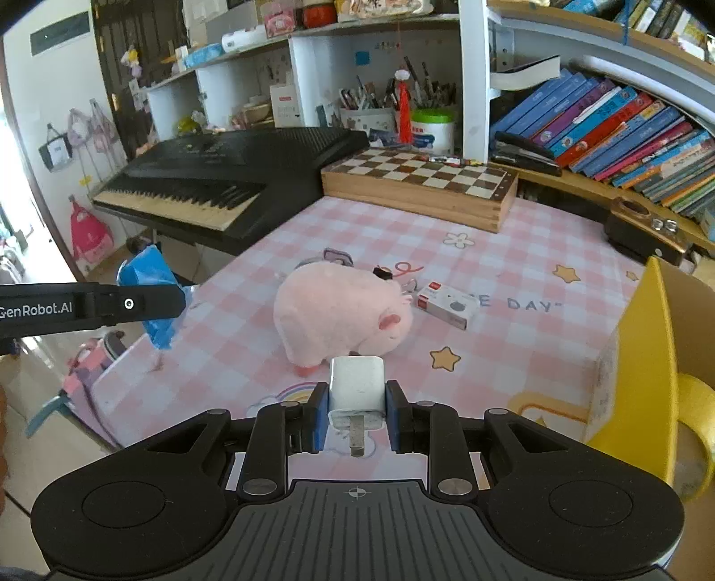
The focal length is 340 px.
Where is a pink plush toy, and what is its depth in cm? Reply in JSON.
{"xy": [339, 313], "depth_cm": 24.1}
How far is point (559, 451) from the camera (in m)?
0.060
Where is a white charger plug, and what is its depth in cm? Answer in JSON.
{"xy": [356, 389], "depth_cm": 12.6}
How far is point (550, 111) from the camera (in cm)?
42.9
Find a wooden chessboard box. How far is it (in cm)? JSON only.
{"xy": [420, 188], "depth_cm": 42.5}
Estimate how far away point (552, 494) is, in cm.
4.8
